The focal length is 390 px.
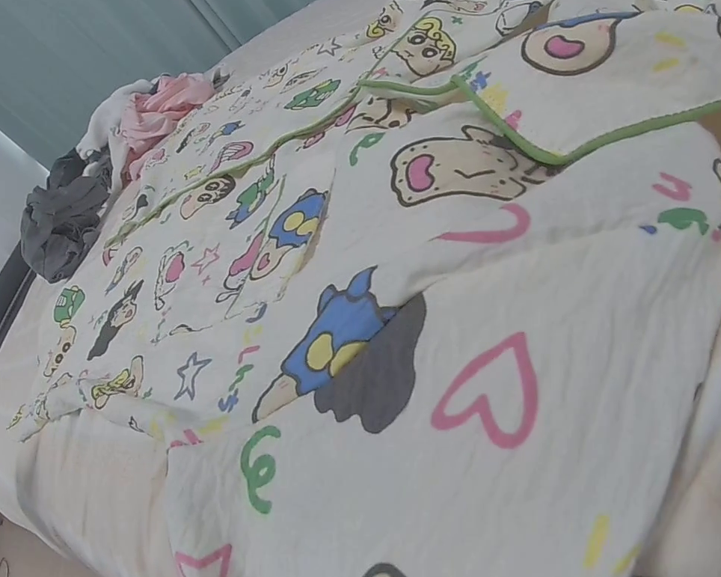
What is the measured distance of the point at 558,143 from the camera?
0.336 feet

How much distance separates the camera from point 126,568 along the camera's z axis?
0.144 meters

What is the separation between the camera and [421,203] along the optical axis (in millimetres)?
109

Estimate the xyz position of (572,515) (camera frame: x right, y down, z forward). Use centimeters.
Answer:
(3.5, 3.6, 5.0)

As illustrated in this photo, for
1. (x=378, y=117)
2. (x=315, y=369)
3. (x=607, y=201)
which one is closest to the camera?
(x=607, y=201)

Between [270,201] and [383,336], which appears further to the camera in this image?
[270,201]

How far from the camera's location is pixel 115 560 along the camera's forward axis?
0.152 meters

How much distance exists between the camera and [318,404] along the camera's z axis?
0.094 metres

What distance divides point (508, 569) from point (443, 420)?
1.19 inches

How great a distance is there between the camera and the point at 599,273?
0.239ft

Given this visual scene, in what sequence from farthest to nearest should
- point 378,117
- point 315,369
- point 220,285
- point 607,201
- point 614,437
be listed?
1. point 220,285
2. point 378,117
3. point 315,369
4. point 607,201
5. point 614,437

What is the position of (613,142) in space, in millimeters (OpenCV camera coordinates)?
(66, -44, 93)

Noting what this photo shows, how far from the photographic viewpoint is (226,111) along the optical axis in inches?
19.50

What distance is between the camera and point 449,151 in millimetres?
116

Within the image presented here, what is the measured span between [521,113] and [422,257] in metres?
0.060

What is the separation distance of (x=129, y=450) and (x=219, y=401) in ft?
0.264

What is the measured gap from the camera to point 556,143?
4.04 inches

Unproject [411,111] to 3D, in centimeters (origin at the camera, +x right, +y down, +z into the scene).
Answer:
(1.9, -7.5, 16.3)

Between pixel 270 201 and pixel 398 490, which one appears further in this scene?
pixel 270 201

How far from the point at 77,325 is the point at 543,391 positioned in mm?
425

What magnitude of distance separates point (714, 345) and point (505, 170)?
7.4 cm

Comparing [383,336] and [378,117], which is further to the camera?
[378,117]

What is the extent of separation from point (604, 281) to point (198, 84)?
84.3cm
